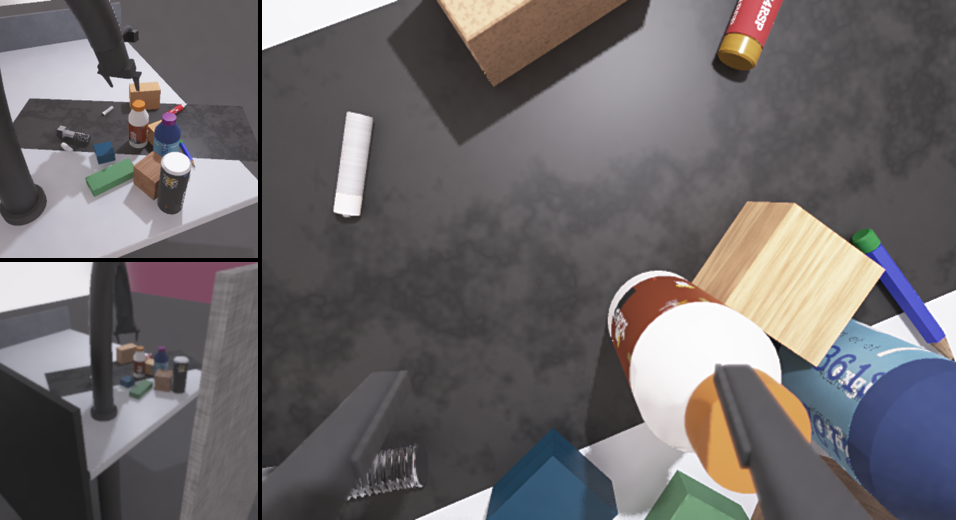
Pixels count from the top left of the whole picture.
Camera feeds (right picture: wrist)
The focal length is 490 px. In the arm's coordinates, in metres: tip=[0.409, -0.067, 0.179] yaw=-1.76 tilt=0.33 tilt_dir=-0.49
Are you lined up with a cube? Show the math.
Cube: at (789, 276)
Spot straight below the gripper: (558, 274)
Gap right in the picture ≈ 0.093 m
Gap up in the picture ≈ 0.003 m
Picture right, in the arm's axes = (cos(yaw), sin(yaw)) = (cos(-1.76), sin(-1.76)) = (-0.188, -0.982)
Picture up, in the arm's axes = (-sin(yaw), cos(yaw)) = (0.982, -0.188)
Move = gap right × picture right + gap up × picture up = 0.093 × (-0.188, -0.982) + 0.003 × (0.982, -0.188) = (-0.015, -0.092) m
Goal = tip + move = (0.409, -0.067) + (-0.015, -0.092) = (0.394, -0.159) m
Length of the move = √((-0.015)² + (-0.092)²) = 0.093 m
Lined up (within 0.02 m)? 0.093 ≥ 0.02, so no
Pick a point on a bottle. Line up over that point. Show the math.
Bottle: at (679, 367)
Spot straight below the gripper: (558, 274)
Gap right in the picture ≈ 0.035 m
Gap up in the picture ≈ -0.014 m
Picture right, in the arm's axes = (cos(yaw), sin(yaw)) = (cos(-1.76), sin(-1.76)) = (-0.188, -0.982)
Picture up, in the arm's axes = (-sin(yaw), cos(yaw)) = (0.982, -0.188)
Move = gap right × picture right + gap up × picture up = 0.035 × (-0.188, -0.982) + (-0.014) × (0.982, -0.188) = (-0.020, -0.032) m
Goal = tip + move = (0.409, -0.067) + (-0.020, -0.032) = (0.389, -0.099) m
Length of the move = √((-0.020)² + (-0.032)²) = 0.038 m
Already lined up (within 0.02 m)? 0.038 ≥ 0.02, so no
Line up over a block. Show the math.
Block: at (553, 485)
Spot straight below the gripper: (558, 274)
Gap right in the picture ≈ -0.006 m
Gap up in the picture ≈ -0.093 m
Picture right, in the arm's axes = (cos(yaw), sin(yaw)) = (cos(-1.76), sin(-1.76)) = (-0.188, -0.982)
Picture up, in the arm's axes = (-sin(yaw), cos(yaw)) = (0.982, -0.188)
Move = gap right × picture right + gap up × picture up = -0.006 × (-0.188, -0.982) + (-0.093) × (0.982, -0.188) = (-0.090, 0.023) m
Goal = tip + move = (0.409, -0.067) + (-0.090, 0.023) = (0.319, -0.044) m
Length of the move = √((-0.090)² + 0.023²) = 0.093 m
Already lined up (within 0.02 m)? 0.093 ≥ 0.02, so no
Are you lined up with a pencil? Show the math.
Pencil: at (903, 292)
Spot straight below the gripper: (558, 274)
Gap right in the picture ≈ 0.173 m
Gap up in the picture ≈ -0.016 m
Picture right, in the arm's axes = (cos(yaw), sin(yaw)) = (cos(-1.76), sin(-1.76)) = (-0.188, -0.982)
Picture up, in the arm's axes = (-sin(yaw), cos(yaw)) = (0.982, -0.188)
Move = gap right × picture right + gap up × picture up = 0.173 × (-0.188, -0.982) + (-0.016) × (0.982, -0.188) = (-0.048, -0.167) m
Goal = tip + move = (0.409, -0.067) + (-0.048, -0.167) = (0.361, -0.234) m
Length of the move = √((-0.048)² + (-0.167)²) = 0.174 m
Lined up (within 0.02 m)? 0.174 ≥ 0.02, so no
